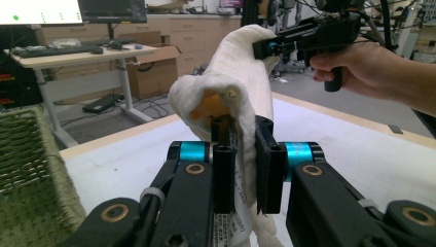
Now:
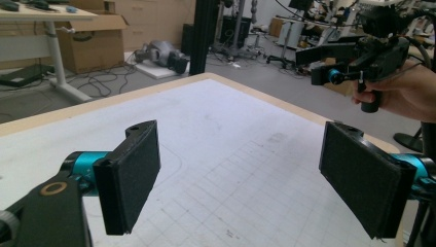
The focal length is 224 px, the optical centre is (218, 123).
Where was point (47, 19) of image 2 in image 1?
[121, 56]
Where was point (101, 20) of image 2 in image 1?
[160, 52]
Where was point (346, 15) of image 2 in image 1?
[405, 16]
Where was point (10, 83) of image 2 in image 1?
[93, 111]
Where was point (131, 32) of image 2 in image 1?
[183, 59]
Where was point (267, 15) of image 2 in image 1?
hidden
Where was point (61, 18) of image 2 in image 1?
[130, 54]
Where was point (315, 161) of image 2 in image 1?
[364, 160]
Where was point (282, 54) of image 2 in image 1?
hidden
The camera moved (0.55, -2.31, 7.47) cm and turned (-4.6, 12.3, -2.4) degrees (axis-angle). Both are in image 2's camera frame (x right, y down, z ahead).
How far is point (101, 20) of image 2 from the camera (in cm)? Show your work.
In image 1: (160, 52)
Lens distortion: small
Without the rotation = (160, 52) rotated by (4.6, -12.3, 2.4) degrees = (106, 21)
Parallax in x = 106 - 101 = 5 px, too small to triangulate
Depth by eye ≈ 205.7 cm
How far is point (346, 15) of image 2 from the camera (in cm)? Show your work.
In image 1: (405, 16)
Lens distortion: small
Without the rotation = (405, 16) rotated by (4.6, -12.3, 2.4) degrees = (344, 16)
Parallax in x = 344 - 346 = -2 px, too small to triangulate
Depth by eye ≈ 362.9 cm
